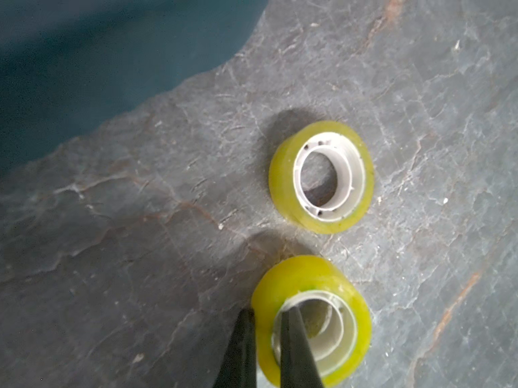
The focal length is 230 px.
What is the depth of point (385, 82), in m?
0.128
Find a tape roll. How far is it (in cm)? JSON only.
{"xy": [328, 138], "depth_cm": 9.8}
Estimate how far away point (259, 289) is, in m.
0.098
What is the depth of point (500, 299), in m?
0.160
